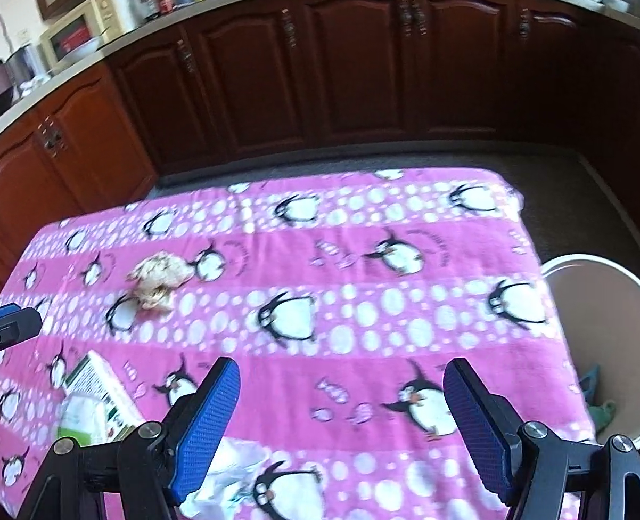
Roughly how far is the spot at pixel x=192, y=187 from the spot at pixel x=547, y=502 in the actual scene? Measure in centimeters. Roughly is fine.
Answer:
155 centimetres
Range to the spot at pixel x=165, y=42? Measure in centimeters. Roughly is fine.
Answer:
94 centimetres
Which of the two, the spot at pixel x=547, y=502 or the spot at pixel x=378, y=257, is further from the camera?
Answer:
the spot at pixel x=378, y=257
